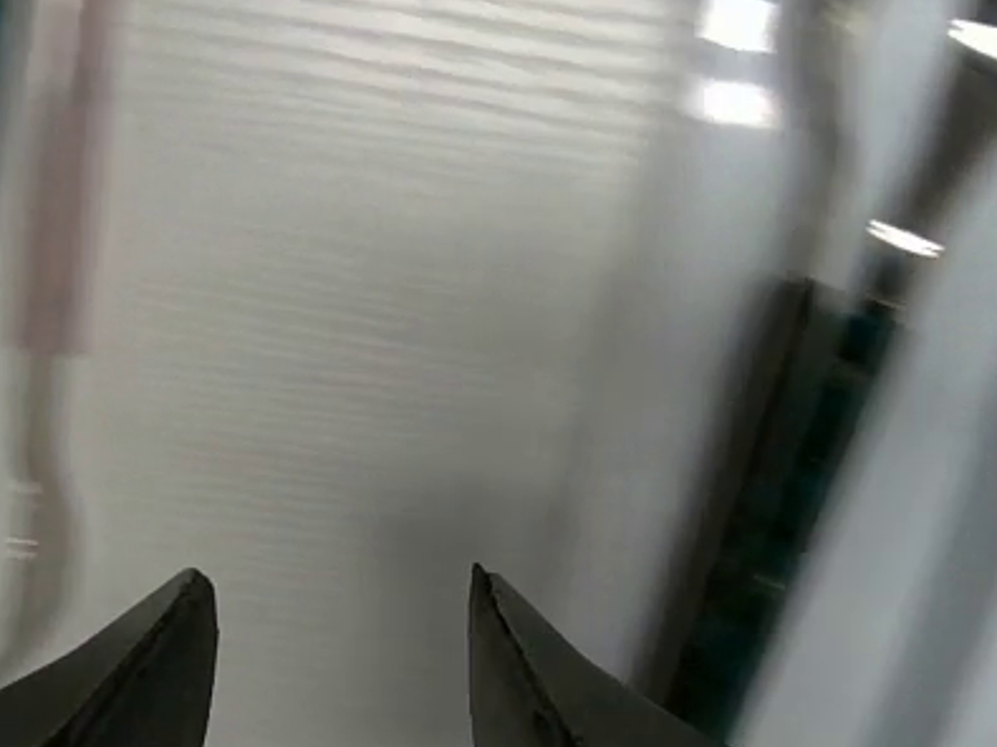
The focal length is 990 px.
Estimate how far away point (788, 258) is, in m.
0.198
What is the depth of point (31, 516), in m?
0.244
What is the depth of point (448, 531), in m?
0.230
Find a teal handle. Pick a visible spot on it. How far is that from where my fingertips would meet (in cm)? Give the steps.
Where the fingertips would meet: at (339, 597), depth ≈ 14.9 cm
Teal handle: at (771, 523), depth ≈ 21.0 cm
Ahead = object depth - fingertip depth = 21.0 - 14.9 = 6.1 cm
Right of the fingertips ≈ 8.9 cm
Down from the fingertips ≈ -0.9 cm
Total distance = sqrt(ahead^2 + right^2 + down^2) = sqrt(6.1^2 + 8.9^2 + (-0.9)^2) = 10.8 cm
